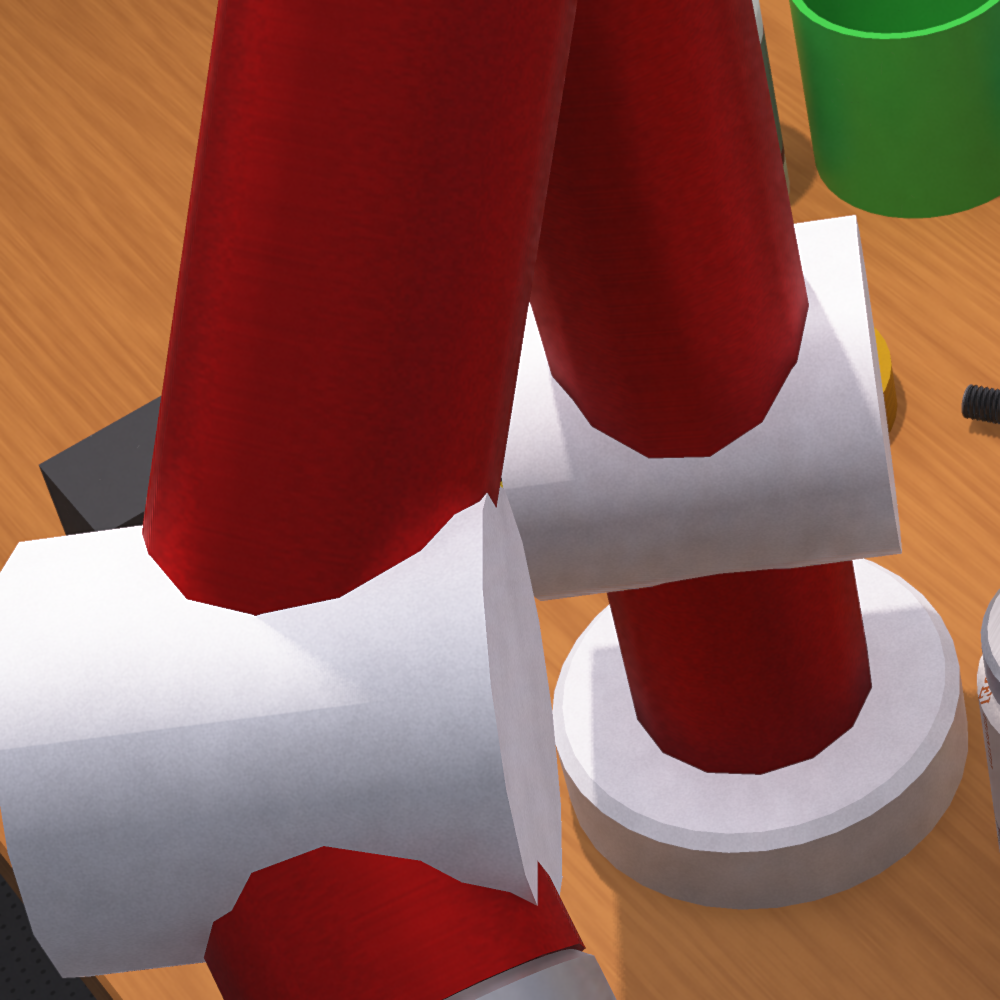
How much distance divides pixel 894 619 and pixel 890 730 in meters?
0.045

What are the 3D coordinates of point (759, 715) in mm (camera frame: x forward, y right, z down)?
(1044, 76, 63)

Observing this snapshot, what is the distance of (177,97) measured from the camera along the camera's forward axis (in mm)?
1410

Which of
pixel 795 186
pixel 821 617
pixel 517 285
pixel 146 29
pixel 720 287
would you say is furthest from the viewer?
pixel 146 29

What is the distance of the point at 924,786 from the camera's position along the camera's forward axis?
106.0 cm

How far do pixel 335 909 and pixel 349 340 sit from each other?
0.378 ft

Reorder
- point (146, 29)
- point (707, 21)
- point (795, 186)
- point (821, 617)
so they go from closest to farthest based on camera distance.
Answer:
point (707, 21) → point (821, 617) → point (795, 186) → point (146, 29)

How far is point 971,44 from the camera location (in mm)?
1227

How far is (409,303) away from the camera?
71.7cm

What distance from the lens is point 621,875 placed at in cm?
108.9

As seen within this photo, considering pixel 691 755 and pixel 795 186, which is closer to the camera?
pixel 691 755

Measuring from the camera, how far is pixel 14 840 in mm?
727

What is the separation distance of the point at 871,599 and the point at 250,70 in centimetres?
43.4

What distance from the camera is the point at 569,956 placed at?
73.6 cm

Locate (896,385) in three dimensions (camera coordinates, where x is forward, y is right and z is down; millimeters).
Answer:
(1219, 136, -39)

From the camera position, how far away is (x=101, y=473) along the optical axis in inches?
46.83

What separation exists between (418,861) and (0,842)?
44.9 centimetres

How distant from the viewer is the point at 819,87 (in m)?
1.259

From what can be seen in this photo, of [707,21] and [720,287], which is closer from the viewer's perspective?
[707,21]

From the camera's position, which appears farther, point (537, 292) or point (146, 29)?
point (146, 29)

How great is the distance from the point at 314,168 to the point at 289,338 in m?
0.035

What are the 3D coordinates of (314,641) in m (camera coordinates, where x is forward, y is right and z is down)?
(0.721, -0.038, 0.029)

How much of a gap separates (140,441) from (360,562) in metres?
0.483
